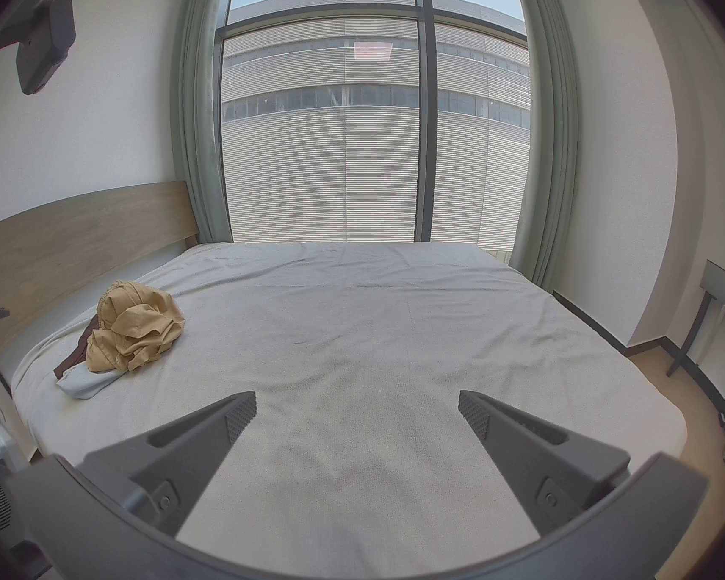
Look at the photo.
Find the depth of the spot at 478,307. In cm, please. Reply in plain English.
The distance from the camera to the spot at 478,307 is 64.4 cm.
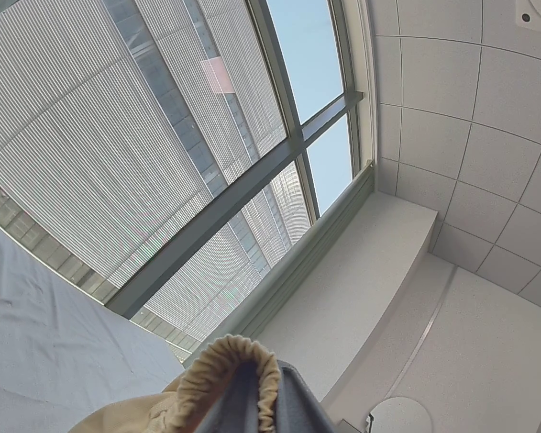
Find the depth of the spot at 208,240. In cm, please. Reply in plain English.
The distance from the camera to the spot at 208,240 is 150.8 cm.
